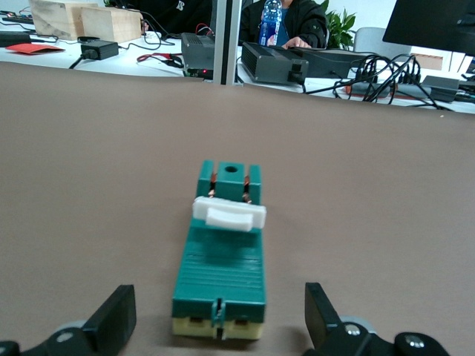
Let me know whether the load switch exceeds 0.7 inches in width. (Y/N)
Y
What length does the load switch have?
4.1 inches
